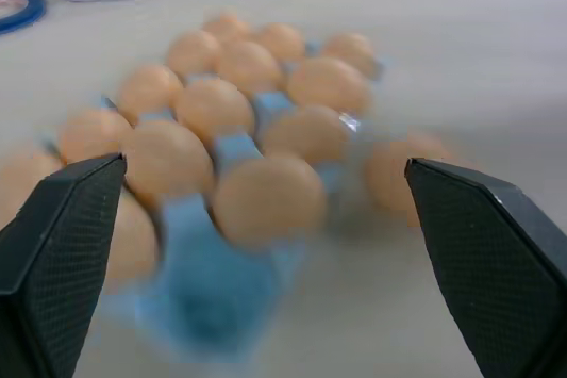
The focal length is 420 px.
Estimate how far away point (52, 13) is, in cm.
44.8
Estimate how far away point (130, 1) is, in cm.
47.0
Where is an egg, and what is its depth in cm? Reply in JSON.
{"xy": [269, 200], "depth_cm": 16.7}
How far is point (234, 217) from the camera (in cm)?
16.9
